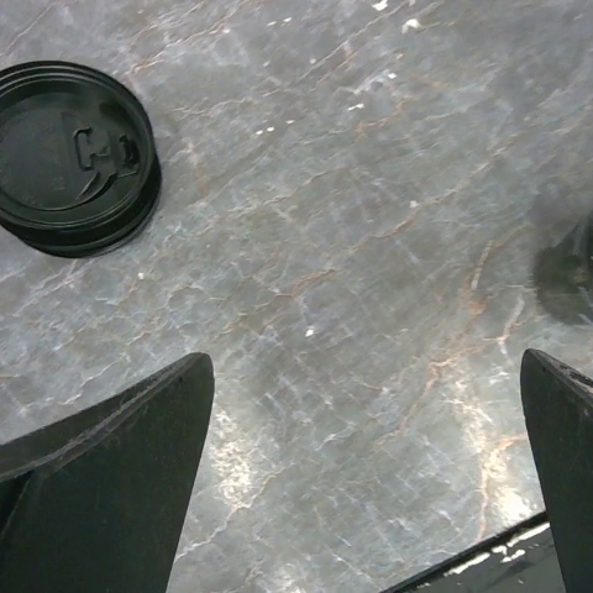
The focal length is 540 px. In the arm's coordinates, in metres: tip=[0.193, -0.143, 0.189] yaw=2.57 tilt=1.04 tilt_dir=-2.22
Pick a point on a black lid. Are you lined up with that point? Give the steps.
Black lid: pixel (56, 161)
Where the gripper would land, going straight down: (331, 372)
Gap right in the image ≈ -0.146 m
Gap up in the image ≈ 0.109 m
Image right, in the arm's axes = (cos(yaw), sin(yaw)) = (cos(2.57), sin(2.57)) = (-0.841, 0.541)
Image up, in the arm's axes = (-sin(yaw), cos(yaw)) = (-0.541, -0.841)
Move = gap right · image right + gap up · image up = -0.146 · (-0.841, 0.541) + 0.109 · (-0.541, -0.841) = (0.064, -0.171) m
Goal = tip + move = (0.193, -0.143) + (0.064, -0.171) = (0.257, -0.314) m
Length of the move = √(0.064² + (-0.171)²) = 0.183 m
Lined up (within 0.02 m)? 0.183 ≥ 0.02, so no
